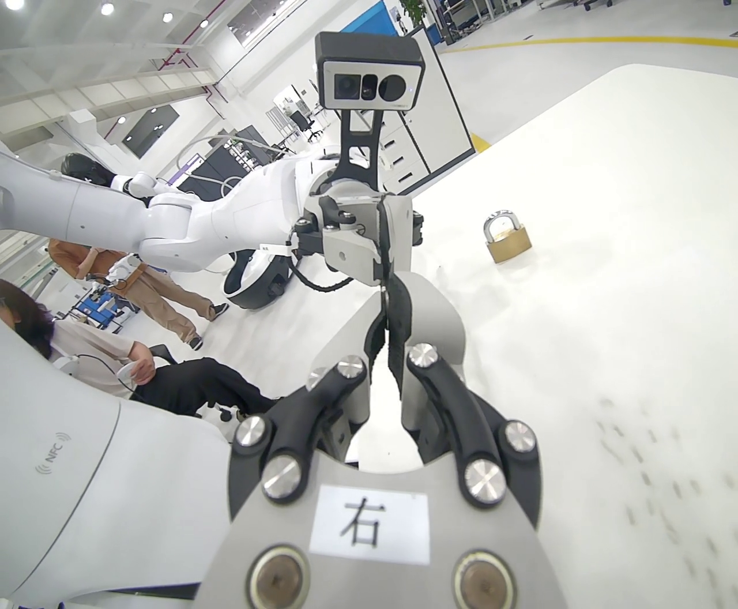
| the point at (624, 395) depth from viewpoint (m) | 0.19 |
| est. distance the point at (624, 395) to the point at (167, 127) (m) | 7.82 |
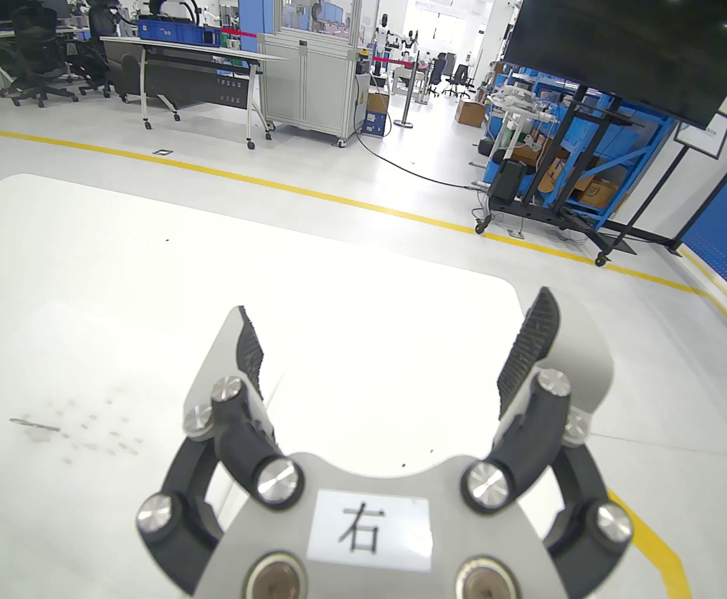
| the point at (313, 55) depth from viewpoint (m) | 2.51 |
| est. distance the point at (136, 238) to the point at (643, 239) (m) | 3.43 |
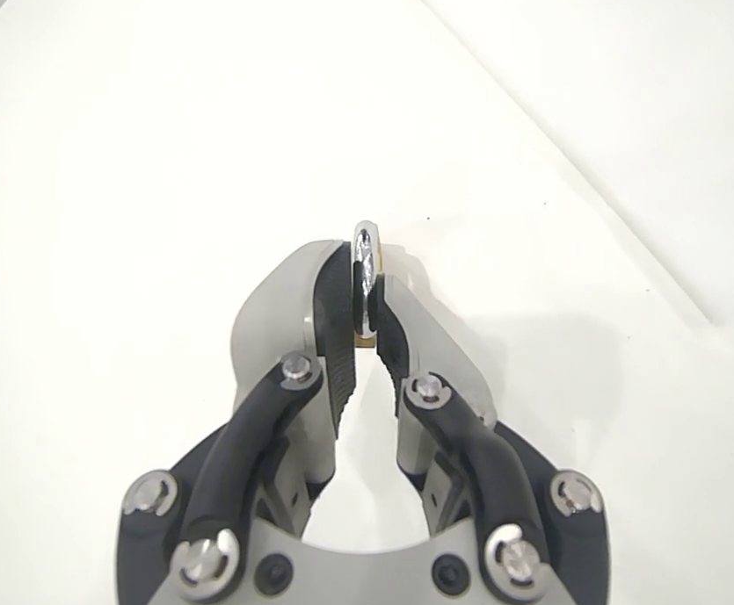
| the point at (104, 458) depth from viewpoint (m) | 0.21 |
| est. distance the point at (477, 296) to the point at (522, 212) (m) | 0.04 |
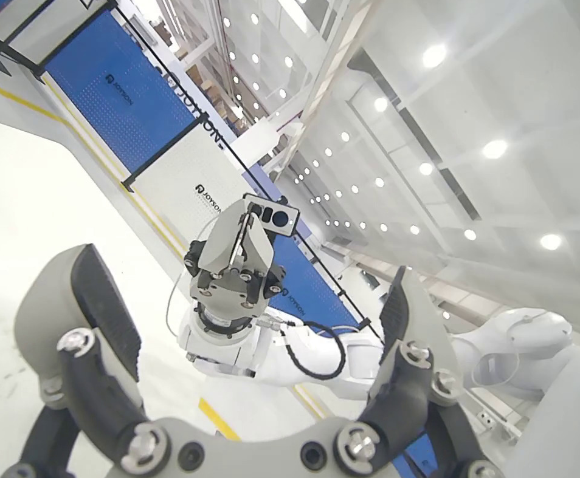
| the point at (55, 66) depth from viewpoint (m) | 2.77 |
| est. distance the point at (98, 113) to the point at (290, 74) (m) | 4.11 |
